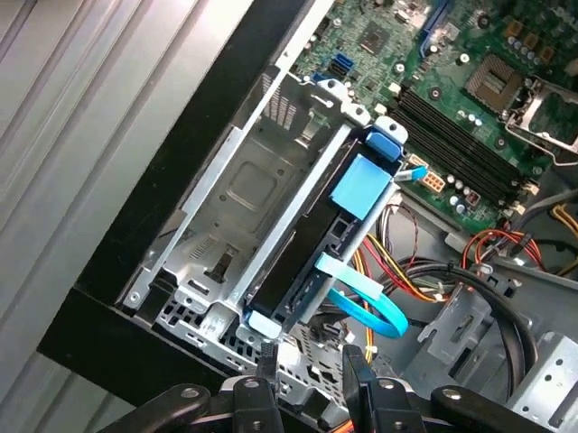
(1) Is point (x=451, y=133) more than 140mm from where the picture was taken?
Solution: Yes.
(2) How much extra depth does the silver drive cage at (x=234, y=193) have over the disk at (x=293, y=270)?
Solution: Roughly 144mm.
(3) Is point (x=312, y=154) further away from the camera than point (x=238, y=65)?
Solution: Yes.
